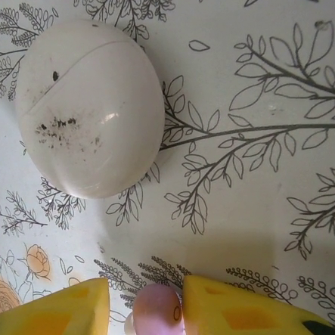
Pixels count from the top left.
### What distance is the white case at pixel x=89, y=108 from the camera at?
2.8 inches

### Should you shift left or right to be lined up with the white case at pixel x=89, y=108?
left

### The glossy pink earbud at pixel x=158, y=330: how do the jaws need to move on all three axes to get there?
right 0.1 inches; down 0.3 inches; back 0.4 inches

